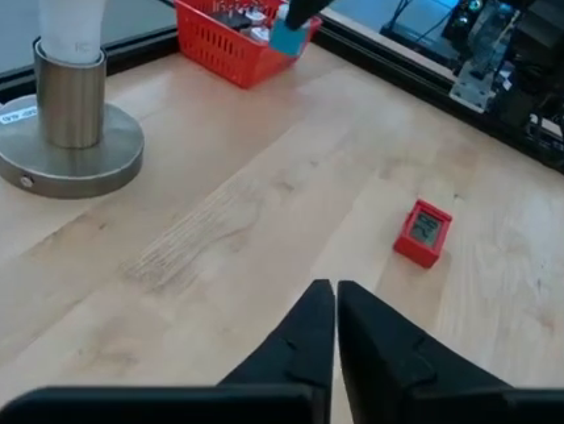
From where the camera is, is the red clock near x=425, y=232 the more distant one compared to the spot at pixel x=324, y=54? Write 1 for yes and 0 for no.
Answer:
0
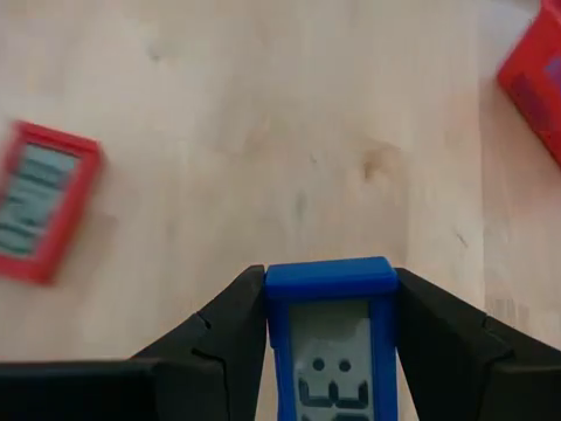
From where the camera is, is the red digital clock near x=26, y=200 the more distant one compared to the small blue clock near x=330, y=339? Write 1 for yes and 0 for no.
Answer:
1
